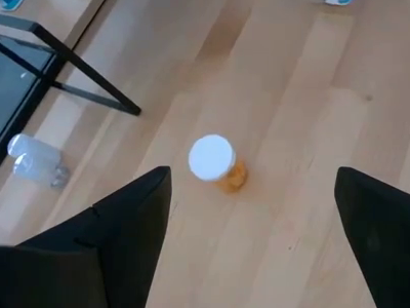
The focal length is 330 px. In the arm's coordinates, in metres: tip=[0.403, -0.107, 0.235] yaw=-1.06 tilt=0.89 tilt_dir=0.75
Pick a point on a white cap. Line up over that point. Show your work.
White cap: pixel (214, 159)
Spot straight below the gripper: (307, 269)
Offset right in the image ≈ -0.070 m
Offset up in the image ≈ 0.093 m
Image right, in the arm's axes = (cos(yaw), sin(yaw)) = (cos(-1.06), sin(-1.06)) = (0.489, -0.872)
Image up, in the arm's axes = (-sin(yaw), cos(yaw)) = (0.872, 0.489)
Move = offset right × image right + offset up × image up = -0.070 × (0.489, -0.872) + 0.093 × (0.872, 0.489) = (0.047, 0.107) m
New position = tip + move = (0.403, -0.107) + (0.047, 0.107) = (0.450, 0.000) m
Length of the move = √(0.047² + 0.107²) = 0.117 m
Lined up already (within 0.02 m)? 0.117 ≥ 0.02, so no
